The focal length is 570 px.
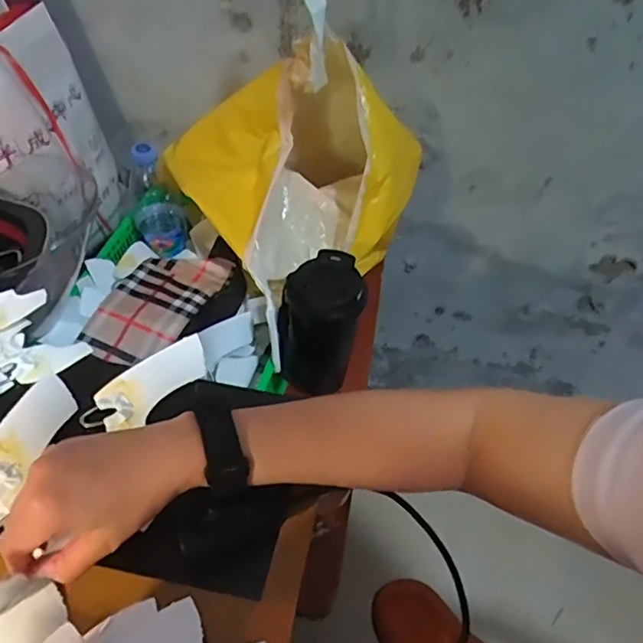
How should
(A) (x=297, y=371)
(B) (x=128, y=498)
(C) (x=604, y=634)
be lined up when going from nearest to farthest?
(B) (x=128, y=498)
(A) (x=297, y=371)
(C) (x=604, y=634)

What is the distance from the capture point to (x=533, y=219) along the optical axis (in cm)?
94.0

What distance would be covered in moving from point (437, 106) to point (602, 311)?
437mm

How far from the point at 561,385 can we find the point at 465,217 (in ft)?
1.400

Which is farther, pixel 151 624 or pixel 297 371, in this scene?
pixel 297 371

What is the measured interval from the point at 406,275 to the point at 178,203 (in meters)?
0.468

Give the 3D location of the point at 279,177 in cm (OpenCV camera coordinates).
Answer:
(-5.4, -18.5, 73.8)

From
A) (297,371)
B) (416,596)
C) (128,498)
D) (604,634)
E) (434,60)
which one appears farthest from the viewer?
(604,634)

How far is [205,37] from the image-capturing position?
77.8cm

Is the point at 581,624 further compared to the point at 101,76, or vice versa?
the point at 581,624

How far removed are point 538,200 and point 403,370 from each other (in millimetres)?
537

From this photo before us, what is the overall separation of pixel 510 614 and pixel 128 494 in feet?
3.053

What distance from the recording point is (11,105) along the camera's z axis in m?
0.655

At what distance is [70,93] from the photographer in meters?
0.753

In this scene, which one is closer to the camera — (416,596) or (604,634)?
(416,596)

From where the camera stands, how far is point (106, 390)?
489mm

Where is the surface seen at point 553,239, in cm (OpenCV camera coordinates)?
(38.7, -13.7, 95.6)

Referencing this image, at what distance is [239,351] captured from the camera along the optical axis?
2.375ft

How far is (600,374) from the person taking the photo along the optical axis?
1091 millimetres

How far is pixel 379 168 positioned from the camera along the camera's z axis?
68.7 cm

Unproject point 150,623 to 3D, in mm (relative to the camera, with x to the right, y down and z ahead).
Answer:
(-104, 184, 349)

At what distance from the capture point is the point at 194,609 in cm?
36.5

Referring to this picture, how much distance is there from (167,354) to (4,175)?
36.7 cm
